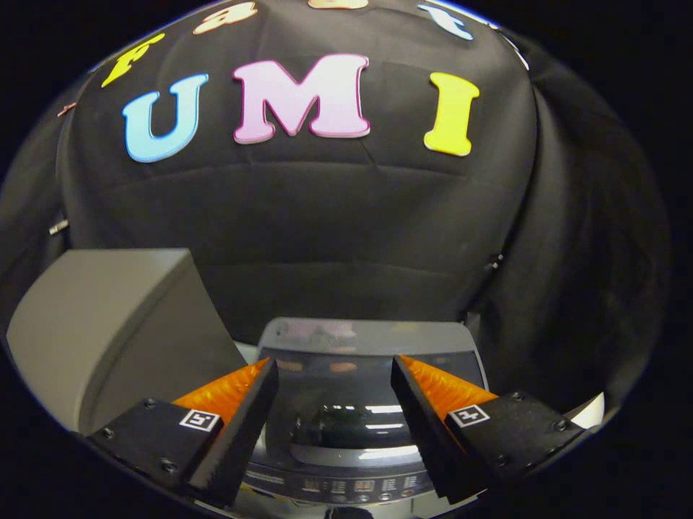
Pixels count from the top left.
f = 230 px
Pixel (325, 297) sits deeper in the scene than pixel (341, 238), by 10 centimeters.
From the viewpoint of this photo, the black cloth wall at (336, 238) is 57 centimeters away.
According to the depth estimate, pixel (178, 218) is 50 centimeters from the camera.
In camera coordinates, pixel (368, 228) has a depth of 57 centimeters.
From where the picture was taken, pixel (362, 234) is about 57 centimeters away.
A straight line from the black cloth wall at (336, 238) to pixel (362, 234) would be 6 centimeters long.
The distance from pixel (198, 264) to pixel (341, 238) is 43 centimeters.
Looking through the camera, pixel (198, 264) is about 58 centimeters away.
